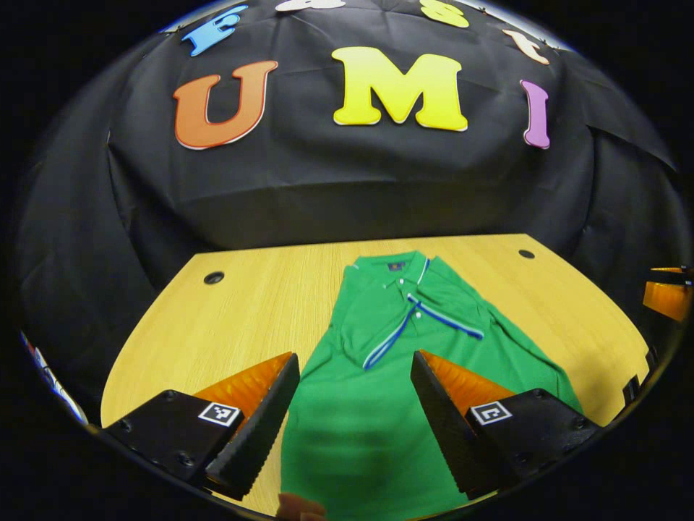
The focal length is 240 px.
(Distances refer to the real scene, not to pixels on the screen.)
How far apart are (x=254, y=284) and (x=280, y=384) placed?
1.244 feet

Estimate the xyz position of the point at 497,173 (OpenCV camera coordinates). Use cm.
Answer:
(41.6, -28.2, 50.6)

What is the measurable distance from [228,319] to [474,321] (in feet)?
1.31

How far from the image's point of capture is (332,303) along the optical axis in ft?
1.26

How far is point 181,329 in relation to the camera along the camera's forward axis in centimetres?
32.0

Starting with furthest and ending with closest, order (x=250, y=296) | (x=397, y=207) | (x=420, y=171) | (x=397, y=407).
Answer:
1. (x=397, y=207)
2. (x=420, y=171)
3. (x=250, y=296)
4. (x=397, y=407)

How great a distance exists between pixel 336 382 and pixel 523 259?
55.8cm

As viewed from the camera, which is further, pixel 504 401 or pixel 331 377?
pixel 331 377

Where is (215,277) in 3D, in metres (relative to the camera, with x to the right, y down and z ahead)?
(-0.305, 0.043, 0.472)

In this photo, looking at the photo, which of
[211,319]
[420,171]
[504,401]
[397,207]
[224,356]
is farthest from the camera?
[397,207]

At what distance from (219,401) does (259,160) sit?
559mm

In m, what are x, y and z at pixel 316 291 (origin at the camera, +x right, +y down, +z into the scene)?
(-0.057, 0.064, 0.418)

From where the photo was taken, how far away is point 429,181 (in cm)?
52.2

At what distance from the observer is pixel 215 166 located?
1.565 feet

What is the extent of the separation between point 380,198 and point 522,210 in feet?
1.61

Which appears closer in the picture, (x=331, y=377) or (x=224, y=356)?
(x=331, y=377)

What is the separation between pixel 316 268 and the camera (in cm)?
49.3

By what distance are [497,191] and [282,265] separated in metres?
0.63

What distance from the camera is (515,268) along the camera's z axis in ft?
1.46

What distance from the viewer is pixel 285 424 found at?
0.19 metres

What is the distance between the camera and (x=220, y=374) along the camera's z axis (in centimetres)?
24.9

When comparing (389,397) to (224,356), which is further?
(224,356)

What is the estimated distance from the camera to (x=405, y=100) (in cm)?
42.0
